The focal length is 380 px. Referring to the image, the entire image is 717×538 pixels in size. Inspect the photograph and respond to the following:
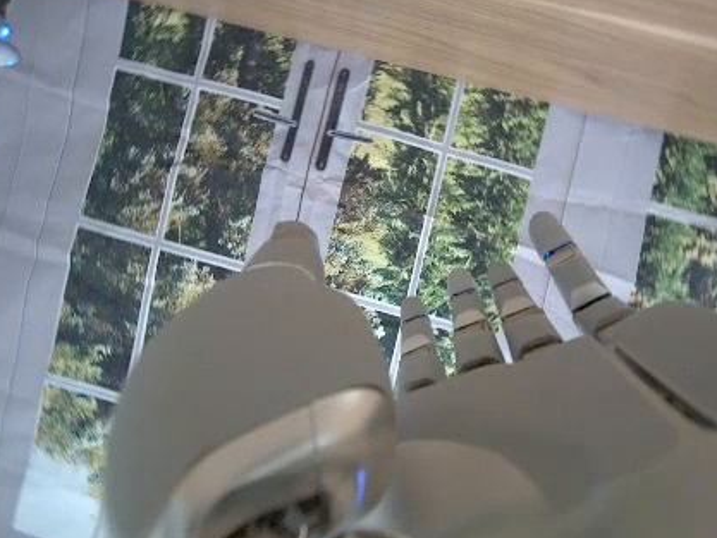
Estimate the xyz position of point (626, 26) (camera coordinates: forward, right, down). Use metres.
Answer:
(0.290, 0.223, -0.185)

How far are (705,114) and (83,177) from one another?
0.763 meters

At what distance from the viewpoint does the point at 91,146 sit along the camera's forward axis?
56.4cm

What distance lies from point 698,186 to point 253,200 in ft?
1.867

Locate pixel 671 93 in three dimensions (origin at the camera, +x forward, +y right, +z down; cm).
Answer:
(35.2, 32.1, -16.6)

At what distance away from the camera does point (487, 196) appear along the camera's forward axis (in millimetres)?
469

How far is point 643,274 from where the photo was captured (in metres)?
0.438

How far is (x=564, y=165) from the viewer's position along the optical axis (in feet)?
1.494

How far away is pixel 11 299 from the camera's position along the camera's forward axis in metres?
0.587

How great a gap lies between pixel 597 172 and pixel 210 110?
19.84 inches

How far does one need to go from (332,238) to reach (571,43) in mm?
322

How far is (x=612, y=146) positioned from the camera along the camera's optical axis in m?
0.447

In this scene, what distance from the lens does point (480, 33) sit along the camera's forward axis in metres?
0.367

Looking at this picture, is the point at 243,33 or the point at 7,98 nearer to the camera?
the point at 243,33

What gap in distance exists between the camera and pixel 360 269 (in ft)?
1.613

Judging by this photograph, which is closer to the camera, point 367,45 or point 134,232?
point 367,45

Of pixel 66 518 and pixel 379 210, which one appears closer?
pixel 379 210

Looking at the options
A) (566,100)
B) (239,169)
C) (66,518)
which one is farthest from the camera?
(66,518)

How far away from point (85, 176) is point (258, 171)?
238 mm

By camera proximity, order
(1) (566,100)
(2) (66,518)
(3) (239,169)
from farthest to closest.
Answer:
1. (2) (66,518)
2. (3) (239,169)
3. (1) (566,100)

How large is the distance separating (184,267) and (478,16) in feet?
1.444

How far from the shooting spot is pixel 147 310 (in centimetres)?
54.8

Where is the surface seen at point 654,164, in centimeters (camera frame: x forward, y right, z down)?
(43.9, 37.7, -12.3)
